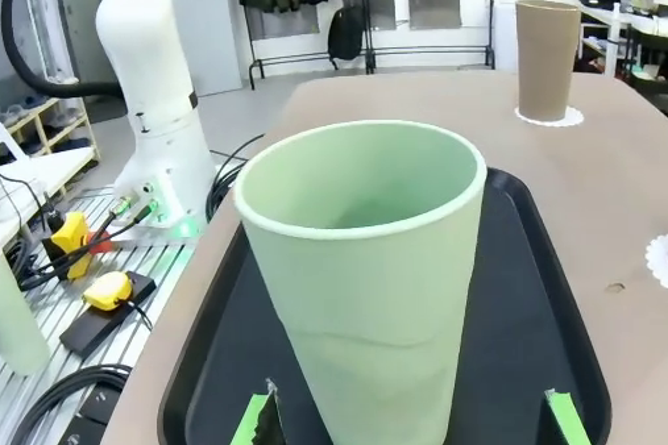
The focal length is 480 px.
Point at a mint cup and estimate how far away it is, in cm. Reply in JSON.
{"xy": [360, 212], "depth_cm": 21.2}
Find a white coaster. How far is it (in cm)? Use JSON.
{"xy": [658, 249], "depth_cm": 37.2}
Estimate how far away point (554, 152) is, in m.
0.526
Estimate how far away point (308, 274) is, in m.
0.141
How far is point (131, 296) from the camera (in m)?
0.561
